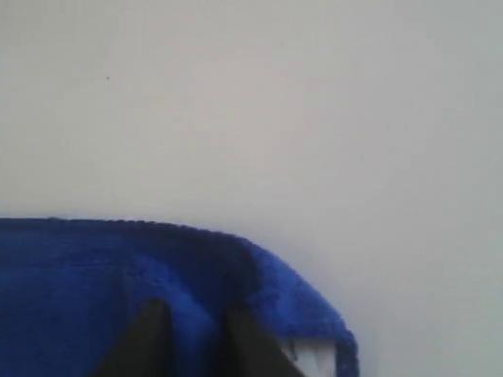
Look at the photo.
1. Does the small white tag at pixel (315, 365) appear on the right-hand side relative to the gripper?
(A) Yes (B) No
A
